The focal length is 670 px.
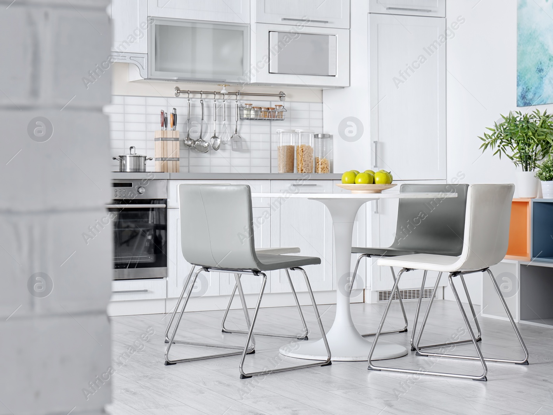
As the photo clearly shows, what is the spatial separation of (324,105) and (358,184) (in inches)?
96.9

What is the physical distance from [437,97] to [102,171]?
4.81 metres

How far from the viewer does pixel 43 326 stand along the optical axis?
1.33 feet

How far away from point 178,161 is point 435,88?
1.96 meters

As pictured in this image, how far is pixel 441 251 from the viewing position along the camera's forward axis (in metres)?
3.57

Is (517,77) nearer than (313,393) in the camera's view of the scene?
No

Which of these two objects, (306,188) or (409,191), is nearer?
(409,191)

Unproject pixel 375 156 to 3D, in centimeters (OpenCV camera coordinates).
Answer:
(70, -36, 477)

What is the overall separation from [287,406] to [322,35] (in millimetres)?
3183

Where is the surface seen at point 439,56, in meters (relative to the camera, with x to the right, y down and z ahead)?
(1.21, -1.12, 5.00)

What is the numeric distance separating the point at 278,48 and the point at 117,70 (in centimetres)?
114

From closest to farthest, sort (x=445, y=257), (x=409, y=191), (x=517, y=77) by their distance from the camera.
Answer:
(x=445, y=257), (x=409, y=191), (x=517, y=77)

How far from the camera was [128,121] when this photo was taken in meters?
4.78

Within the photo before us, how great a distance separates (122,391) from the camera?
8.33ft

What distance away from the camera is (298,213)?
15.2 feet

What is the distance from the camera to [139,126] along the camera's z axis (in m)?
4.81

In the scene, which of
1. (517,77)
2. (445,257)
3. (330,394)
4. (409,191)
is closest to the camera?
(330,394)

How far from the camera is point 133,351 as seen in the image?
3.25 metres

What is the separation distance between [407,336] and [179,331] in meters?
1.26

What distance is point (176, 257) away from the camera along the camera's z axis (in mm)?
4364

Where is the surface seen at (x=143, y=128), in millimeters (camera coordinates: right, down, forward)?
(-952, -568, 4820)

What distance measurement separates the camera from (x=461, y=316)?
4.32 meters

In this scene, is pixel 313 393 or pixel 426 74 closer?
pixel 313 393
